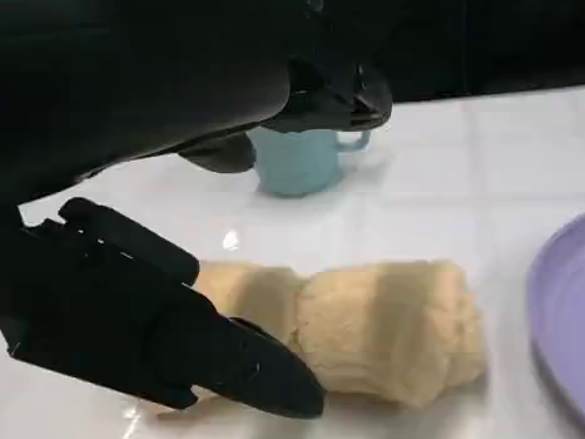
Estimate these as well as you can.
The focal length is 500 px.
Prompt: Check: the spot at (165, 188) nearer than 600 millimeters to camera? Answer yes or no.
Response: yes

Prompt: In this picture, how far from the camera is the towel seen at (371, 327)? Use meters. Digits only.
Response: 0.214

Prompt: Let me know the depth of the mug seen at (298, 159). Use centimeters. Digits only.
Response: 37.6

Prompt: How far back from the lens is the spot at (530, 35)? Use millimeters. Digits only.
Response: 697

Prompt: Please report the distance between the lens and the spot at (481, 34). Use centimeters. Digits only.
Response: 72.3

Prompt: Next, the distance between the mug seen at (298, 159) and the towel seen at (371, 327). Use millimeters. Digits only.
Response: 189

